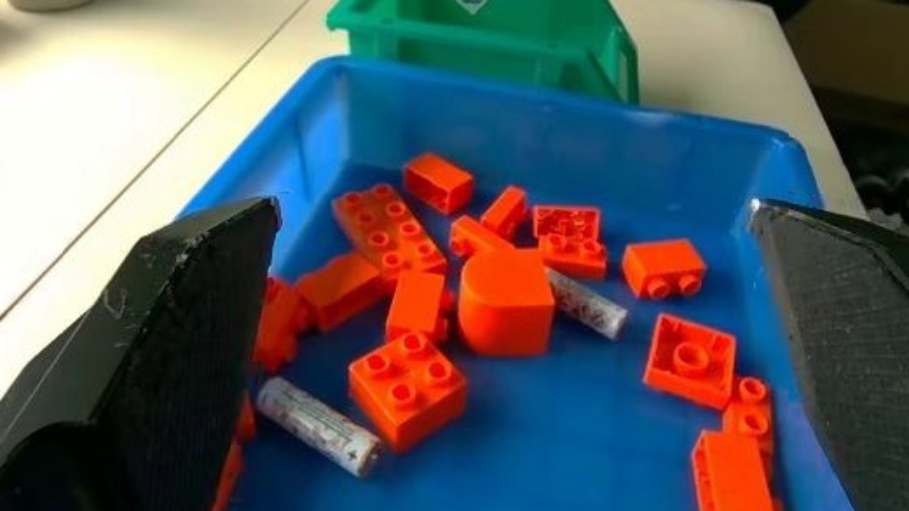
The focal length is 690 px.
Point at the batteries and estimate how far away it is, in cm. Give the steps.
Position in the image: (318, 426)
Edges: (260, 387), (373, 461)
Apparent span = sqrt((373 - 260)**2 + (461 - 387)**2) = 135 px
True span ~ 4.6 cm
Distance from the camera = focal length * true span / apparent span = 690 * 4.6 / 135 = 23.5 cm
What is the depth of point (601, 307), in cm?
27.3
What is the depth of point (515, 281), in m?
0.26
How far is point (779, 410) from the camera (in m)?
0.25
